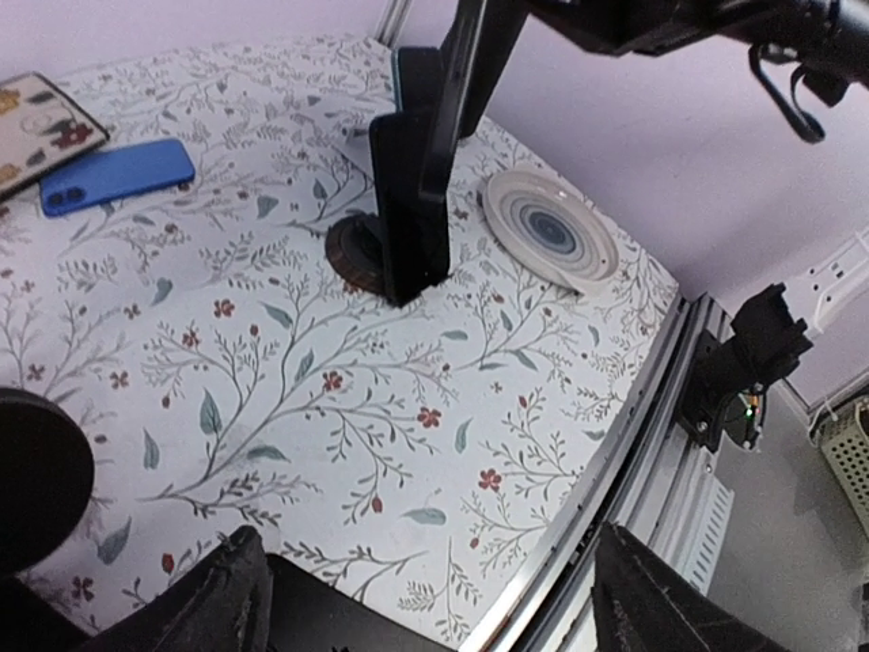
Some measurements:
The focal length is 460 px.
- alignment offset from the tool axis to the blue phone: Left 0.292 m, up 0.061 m.
- forward distance from the gripper tips along the gripper's pointing direction to the blue phone: 0.284 m.
